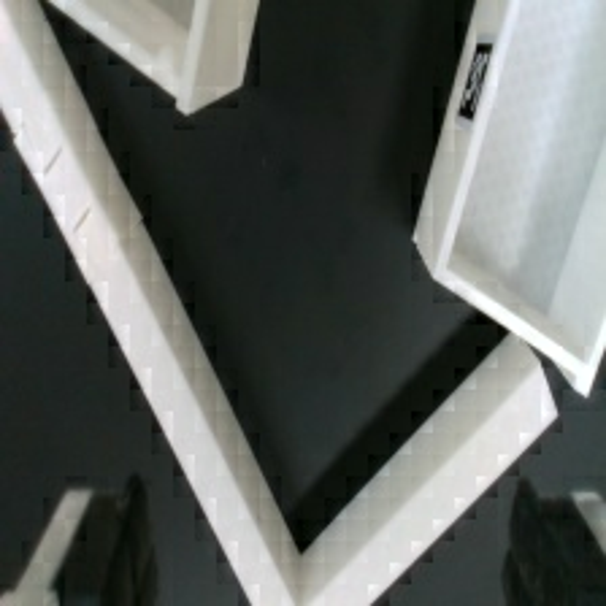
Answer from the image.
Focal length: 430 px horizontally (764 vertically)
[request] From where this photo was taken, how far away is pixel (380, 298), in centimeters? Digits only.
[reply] 24.5
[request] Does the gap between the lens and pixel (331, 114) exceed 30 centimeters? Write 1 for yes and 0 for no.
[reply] 0
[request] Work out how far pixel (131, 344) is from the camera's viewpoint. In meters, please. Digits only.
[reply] 0.219
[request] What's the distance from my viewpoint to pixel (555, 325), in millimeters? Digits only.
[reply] 229
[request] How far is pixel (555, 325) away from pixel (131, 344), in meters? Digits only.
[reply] 0.223
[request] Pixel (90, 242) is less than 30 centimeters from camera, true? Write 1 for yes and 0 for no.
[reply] 1
